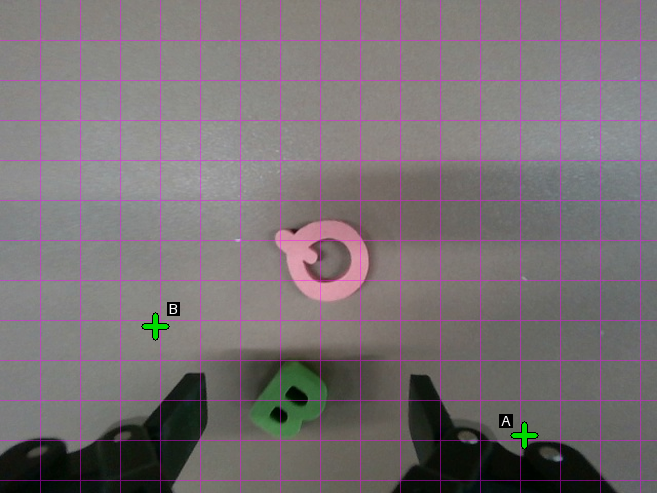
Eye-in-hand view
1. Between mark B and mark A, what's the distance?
17.0 cm
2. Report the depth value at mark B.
17.5 cm
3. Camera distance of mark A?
17.4 cm
